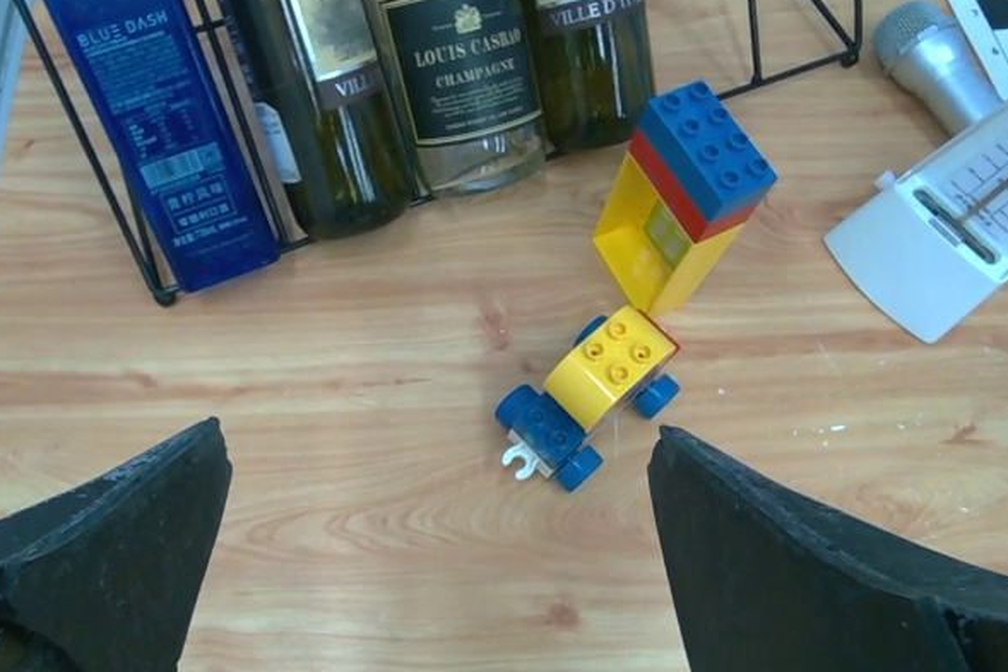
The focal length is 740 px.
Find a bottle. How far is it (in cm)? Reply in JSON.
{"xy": [444, 2], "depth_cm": 37.8}
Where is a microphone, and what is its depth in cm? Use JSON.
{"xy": [923, 48], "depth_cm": 49.5}
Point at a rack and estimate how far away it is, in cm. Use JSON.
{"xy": [851, 36], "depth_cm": 54.6}
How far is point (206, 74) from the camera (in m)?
0.37
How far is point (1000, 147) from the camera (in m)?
0.37
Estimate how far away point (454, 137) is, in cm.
41.1
